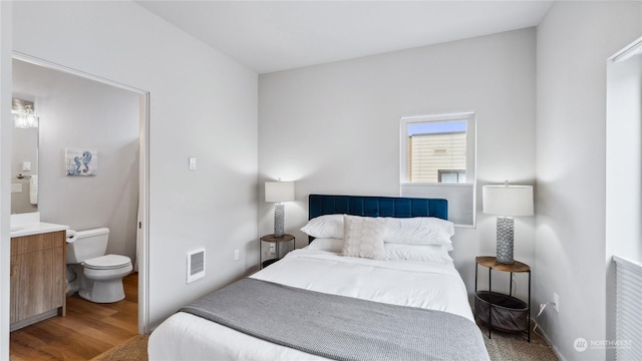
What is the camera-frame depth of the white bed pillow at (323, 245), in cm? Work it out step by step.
Opposite edges: (310, 242), (342, 247)
Real span parallel to the image plane ≈ 33.4 cm
Apparent span = √((342 − 310)² + (247 − 242)²) = 32 px
Focal length ≈ 270 px
Distance from the camera = focal length × real span ÷ apparent span = 270 × 33.4 ÷ 32 = 281.8 cm
